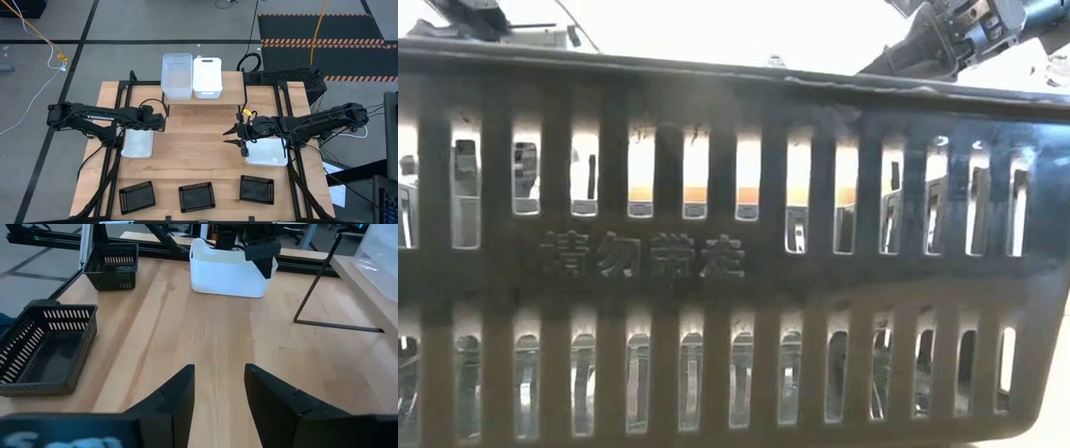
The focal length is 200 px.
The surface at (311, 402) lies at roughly 6.4 cm from the camera.
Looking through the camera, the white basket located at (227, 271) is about 42.5 cm away.
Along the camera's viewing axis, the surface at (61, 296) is 42.6 cm out.
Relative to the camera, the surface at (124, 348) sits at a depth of 34.2 cm.
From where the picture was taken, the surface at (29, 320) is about 31.8 cm away.
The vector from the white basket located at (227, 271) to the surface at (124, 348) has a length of 25.9 cm.
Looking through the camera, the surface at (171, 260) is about 57.0 cm away.
